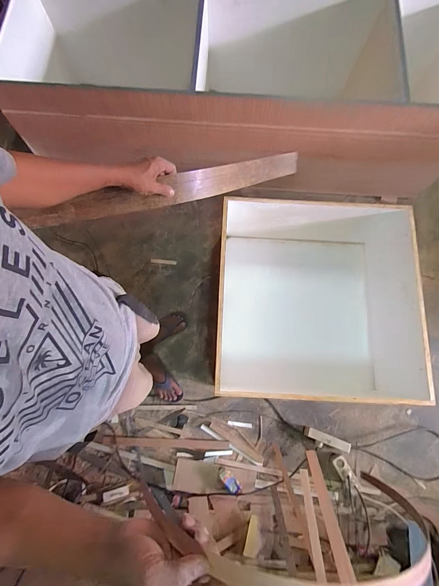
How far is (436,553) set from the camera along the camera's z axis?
1.171 meters

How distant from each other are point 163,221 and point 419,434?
1693 mm

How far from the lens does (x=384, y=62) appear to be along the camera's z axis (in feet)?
5.108

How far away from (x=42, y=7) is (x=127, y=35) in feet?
1.355

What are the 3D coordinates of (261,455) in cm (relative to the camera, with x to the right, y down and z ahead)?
(19.5, 74.9, 130.7)

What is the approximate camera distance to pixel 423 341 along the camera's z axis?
1.093 m

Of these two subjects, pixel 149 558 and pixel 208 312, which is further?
pixel 208 312

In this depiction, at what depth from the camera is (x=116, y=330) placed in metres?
0.473

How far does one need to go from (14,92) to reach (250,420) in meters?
1.744

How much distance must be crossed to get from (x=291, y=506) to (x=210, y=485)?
0.375 meters

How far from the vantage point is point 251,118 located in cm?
117.5

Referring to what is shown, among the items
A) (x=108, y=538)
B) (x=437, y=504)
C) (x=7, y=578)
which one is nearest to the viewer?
(x=108, y=538)

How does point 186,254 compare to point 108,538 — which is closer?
point 108,538

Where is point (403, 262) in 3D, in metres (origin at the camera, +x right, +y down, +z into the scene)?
(0.771, -0.126, 1.188)

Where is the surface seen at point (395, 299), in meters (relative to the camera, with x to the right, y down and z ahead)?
(0.731, 0.027, 1.183)

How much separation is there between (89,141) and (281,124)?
891 millimetres

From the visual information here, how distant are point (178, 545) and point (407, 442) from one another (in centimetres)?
142.1

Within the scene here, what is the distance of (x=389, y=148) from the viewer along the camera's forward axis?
1.280m

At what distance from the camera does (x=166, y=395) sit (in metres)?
1.357

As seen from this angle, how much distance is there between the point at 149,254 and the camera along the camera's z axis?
1.552 meters

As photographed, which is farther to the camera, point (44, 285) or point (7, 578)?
point (7, 578)

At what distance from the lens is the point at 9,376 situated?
0.817 feet

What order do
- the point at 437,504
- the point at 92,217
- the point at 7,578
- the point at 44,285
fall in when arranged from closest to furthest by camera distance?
the point at 44,285
the point at 92,217
the point at 7,578
the point at 437,504
